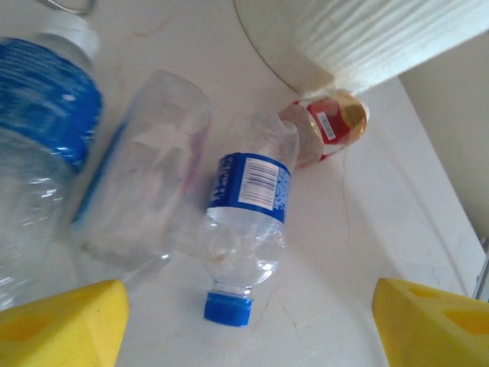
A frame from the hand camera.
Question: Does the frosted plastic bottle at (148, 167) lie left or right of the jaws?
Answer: left

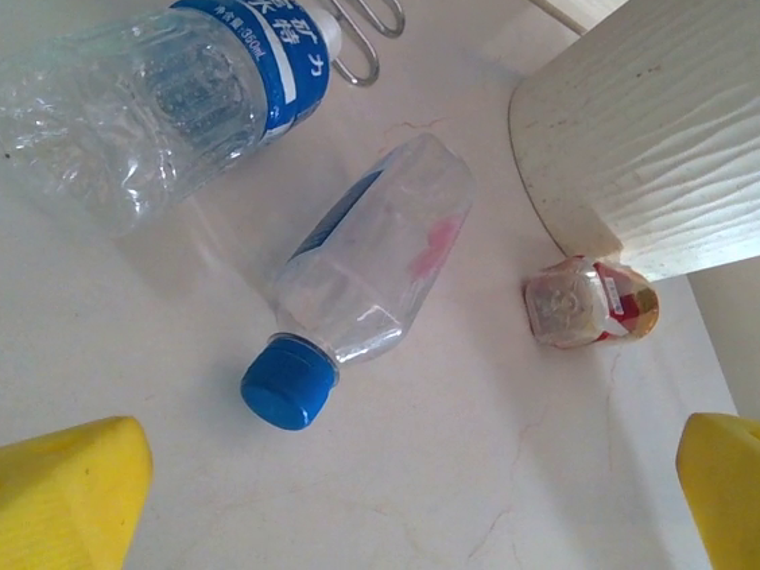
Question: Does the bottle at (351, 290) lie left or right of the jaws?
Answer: left

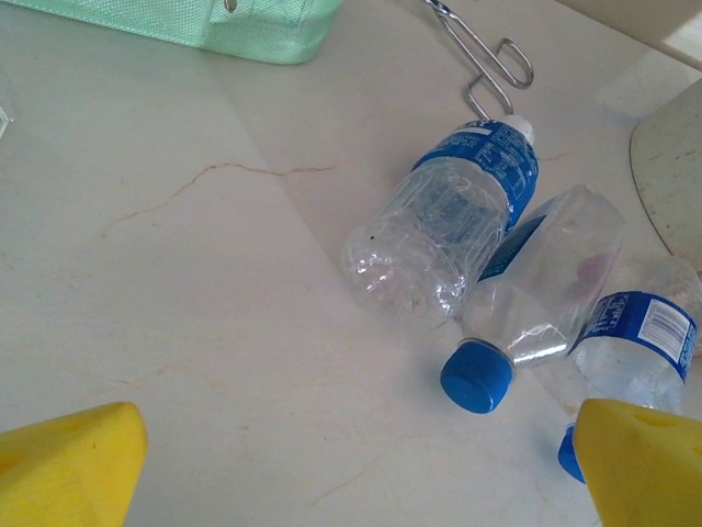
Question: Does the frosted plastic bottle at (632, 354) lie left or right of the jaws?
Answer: right

